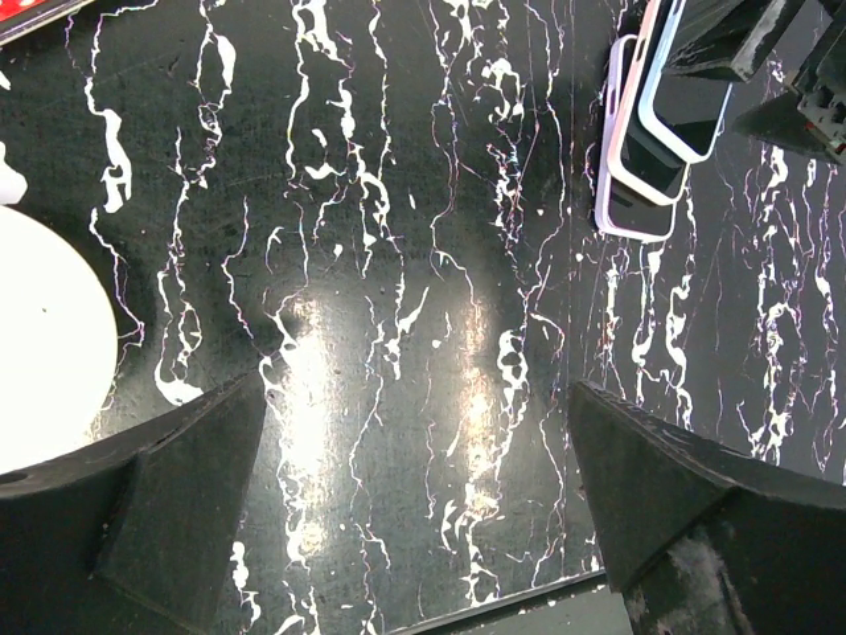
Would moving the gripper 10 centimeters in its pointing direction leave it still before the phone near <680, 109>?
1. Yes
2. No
1
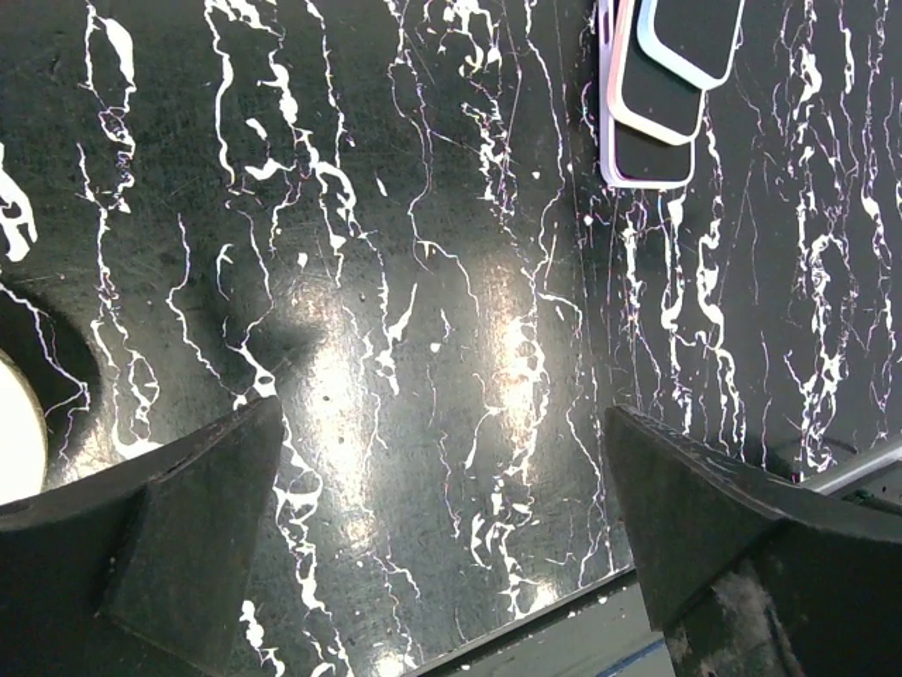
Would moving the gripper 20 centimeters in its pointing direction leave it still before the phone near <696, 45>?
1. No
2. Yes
2
